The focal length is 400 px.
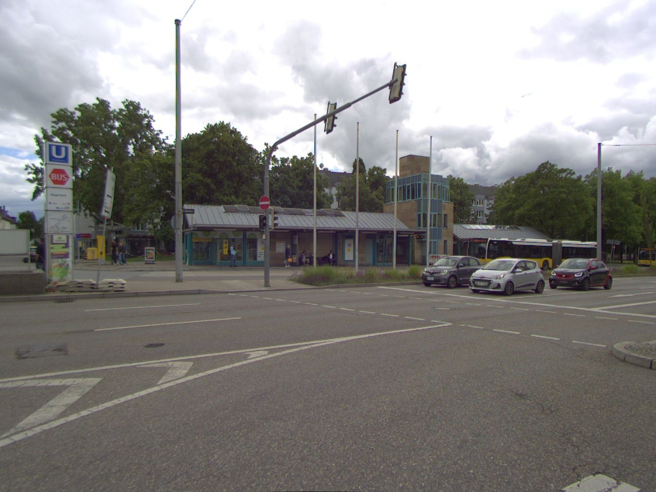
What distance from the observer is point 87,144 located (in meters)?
50.1

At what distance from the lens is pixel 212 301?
11.0 m

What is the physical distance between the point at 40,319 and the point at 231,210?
2452 centimetres

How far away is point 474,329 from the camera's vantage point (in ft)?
25.5

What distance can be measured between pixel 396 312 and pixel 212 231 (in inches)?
946

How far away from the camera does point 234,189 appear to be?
51453mm

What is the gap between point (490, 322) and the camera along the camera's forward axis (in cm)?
853

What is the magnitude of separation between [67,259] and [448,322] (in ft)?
41.8

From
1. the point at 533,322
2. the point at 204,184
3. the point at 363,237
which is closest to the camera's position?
the point at 533,322

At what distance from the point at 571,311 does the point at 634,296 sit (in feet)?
22.7

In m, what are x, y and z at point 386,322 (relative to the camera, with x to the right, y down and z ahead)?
(1.21, 1.52, 8.40)

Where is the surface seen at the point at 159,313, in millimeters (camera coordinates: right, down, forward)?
(-3730, 1428, 8846)

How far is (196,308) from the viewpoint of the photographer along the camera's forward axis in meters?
9.84

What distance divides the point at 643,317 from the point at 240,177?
50947 millimetres

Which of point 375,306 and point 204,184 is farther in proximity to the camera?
point 204,184

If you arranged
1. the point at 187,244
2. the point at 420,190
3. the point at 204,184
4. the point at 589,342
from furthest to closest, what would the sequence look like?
the point at 204,184, the point at 420,190, the point at 187,244, the point at 589,342

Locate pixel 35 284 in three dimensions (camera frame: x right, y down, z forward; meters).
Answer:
(-8.91, 1.14, 12.06)

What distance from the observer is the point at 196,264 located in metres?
25.8

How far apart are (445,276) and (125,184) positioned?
157 ft

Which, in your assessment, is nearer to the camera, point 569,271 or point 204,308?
point 204,308

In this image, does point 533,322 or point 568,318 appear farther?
point 568,318

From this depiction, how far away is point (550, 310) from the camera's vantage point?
10.9 metres

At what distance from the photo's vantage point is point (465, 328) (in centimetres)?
773
